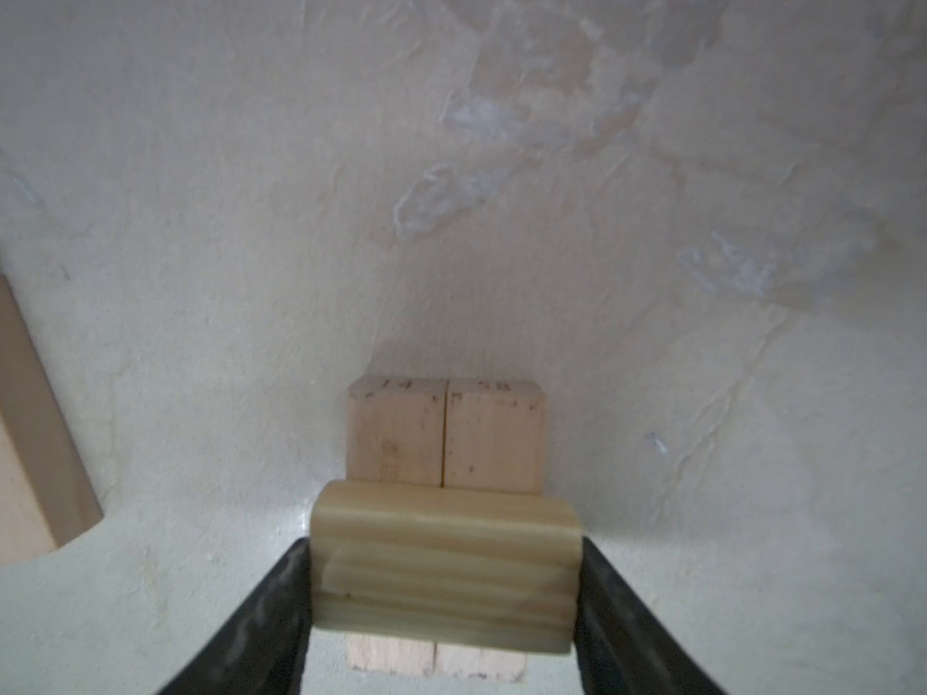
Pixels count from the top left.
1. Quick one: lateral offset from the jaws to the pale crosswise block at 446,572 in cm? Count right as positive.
+0.2
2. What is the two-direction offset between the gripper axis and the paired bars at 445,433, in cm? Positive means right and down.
(+0.2, -2.4)
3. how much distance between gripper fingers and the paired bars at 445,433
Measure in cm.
2.9
